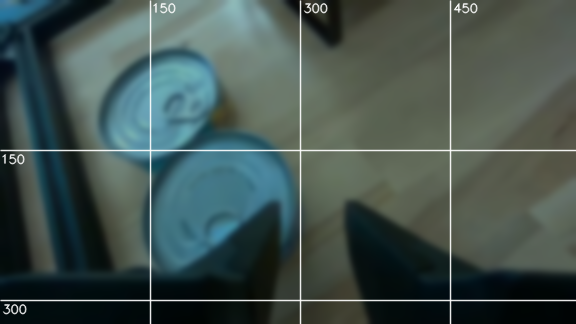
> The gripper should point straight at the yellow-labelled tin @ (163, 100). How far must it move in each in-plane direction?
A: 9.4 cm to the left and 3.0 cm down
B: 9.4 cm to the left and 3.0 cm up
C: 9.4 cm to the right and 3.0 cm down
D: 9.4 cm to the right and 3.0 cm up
B
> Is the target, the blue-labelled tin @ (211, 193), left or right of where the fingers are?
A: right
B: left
B
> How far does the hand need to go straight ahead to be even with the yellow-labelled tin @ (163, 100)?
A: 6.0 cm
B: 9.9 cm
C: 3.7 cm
B
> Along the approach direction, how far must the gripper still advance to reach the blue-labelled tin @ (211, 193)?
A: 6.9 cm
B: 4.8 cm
B
